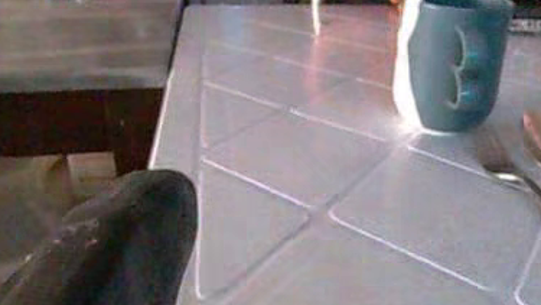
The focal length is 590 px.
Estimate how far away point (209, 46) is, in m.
0.615
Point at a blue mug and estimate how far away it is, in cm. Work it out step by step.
Pixel: (452, 32)
Opposite edges: (396, 50), (501, 70)
Size in the image = sqrt((501 - 396)^2 + (70 - 50)^2) = 107 px
Actual size: about 7.2 cm
Depth = focal length * actual size / size in the image = 590 * 7.2 / 107 = 39.7 cm
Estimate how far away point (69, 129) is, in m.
0.554
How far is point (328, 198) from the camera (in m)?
0.327
